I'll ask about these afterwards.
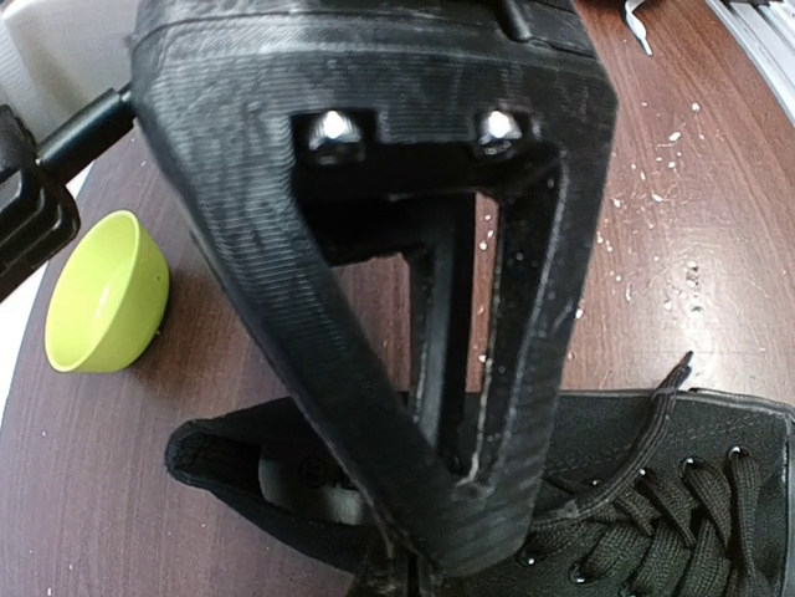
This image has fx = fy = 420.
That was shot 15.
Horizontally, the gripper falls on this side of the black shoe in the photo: left
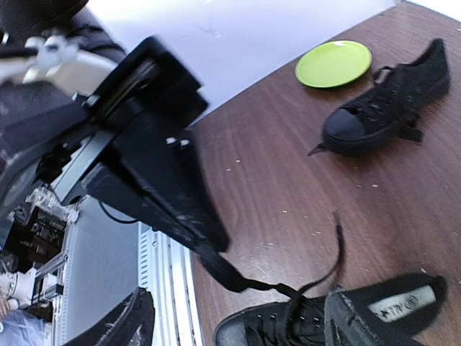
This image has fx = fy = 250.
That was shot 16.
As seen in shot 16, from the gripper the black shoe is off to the right.
